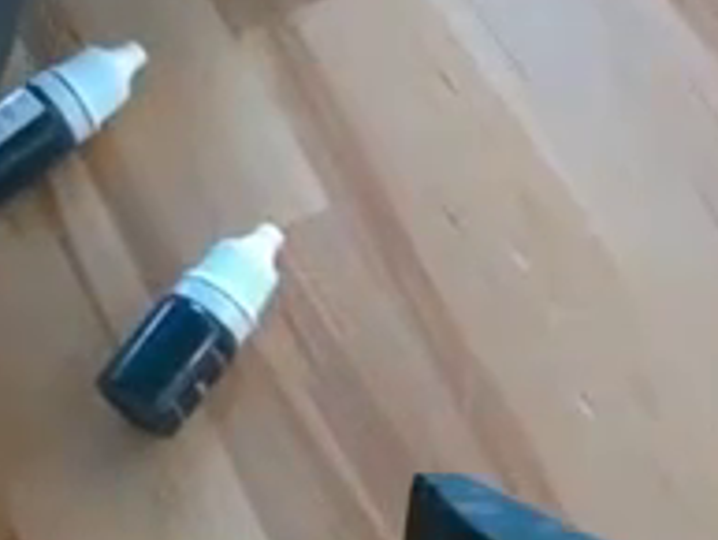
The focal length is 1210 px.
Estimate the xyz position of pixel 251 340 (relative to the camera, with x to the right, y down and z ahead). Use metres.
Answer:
(-0.023, 0.015, 0.251)

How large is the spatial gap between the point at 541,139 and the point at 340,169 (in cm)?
4.2

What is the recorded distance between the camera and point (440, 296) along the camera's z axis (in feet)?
0.84

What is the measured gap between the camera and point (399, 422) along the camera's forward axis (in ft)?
0.80

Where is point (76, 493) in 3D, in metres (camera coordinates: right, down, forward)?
(-0.056, 0.045, 0.235)

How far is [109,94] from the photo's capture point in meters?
0.26

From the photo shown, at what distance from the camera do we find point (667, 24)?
287mm

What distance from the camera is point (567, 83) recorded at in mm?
280

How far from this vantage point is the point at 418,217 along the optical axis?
26.4 cm

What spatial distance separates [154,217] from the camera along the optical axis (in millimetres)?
262

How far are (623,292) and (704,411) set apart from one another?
0.03m

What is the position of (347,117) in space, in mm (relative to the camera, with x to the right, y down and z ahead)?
(-4, -34, 275)

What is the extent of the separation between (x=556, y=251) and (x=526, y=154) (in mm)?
23

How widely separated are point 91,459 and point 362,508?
5.4cm

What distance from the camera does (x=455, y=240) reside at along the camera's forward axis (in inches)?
10.33

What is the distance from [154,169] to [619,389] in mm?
106

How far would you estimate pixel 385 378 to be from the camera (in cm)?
24.9

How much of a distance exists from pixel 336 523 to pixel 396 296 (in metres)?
0.05
